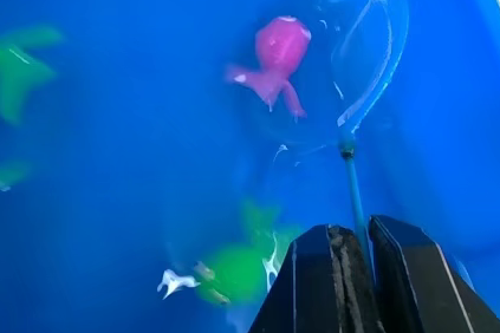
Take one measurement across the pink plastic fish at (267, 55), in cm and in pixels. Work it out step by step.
Actual size ≈ 2.9 cm
Edges: (265, 102), (270, 23)
Size in pixels = √((270 - 265)² + (102 - 23)²) = 79 px
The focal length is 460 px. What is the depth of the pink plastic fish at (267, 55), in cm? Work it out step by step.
Depth = focal length × actual size / size in pixels = 460 × 2.9 / 79 = 16.9 cm
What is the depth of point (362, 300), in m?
0.069
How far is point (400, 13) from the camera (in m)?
0.159
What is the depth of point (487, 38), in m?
0.147
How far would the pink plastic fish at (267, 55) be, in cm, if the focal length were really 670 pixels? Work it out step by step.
Depth = focal length × actual size / size in pixels = 670 × 2.9 / 79 = 24.6 cm
